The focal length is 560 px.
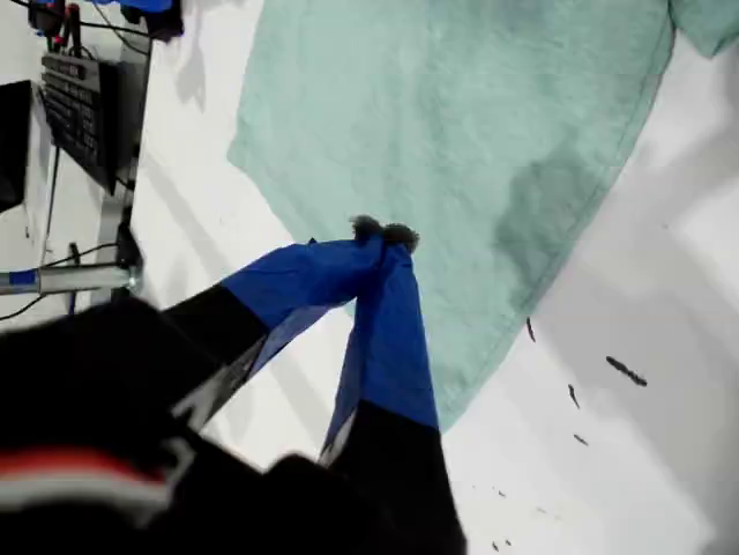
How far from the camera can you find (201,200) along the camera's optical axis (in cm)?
48.8

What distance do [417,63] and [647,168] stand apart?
0.129 meters

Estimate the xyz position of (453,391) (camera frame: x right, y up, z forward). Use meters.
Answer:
(0.043, -0.056, 0.279)

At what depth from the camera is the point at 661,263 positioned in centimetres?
20.2

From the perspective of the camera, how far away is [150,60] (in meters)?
0.577

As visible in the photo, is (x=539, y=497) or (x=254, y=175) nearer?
(x=539, y=497)

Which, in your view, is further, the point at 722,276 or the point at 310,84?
the point at 310,84

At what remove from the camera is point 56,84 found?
783 mm

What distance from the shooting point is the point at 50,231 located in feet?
3.098

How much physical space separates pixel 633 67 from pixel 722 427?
0.128 m

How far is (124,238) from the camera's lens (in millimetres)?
670

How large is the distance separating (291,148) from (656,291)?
0.246 meters

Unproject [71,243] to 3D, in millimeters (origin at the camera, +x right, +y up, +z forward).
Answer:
(-437, 51, 848)

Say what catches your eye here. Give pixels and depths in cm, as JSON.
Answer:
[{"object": "t-shirt", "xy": [462, 140], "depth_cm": 26.5}]

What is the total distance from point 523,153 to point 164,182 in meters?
0.413

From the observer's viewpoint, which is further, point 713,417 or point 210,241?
point 210,241

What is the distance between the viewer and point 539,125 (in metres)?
0.234

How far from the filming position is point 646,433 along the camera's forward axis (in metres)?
0.210
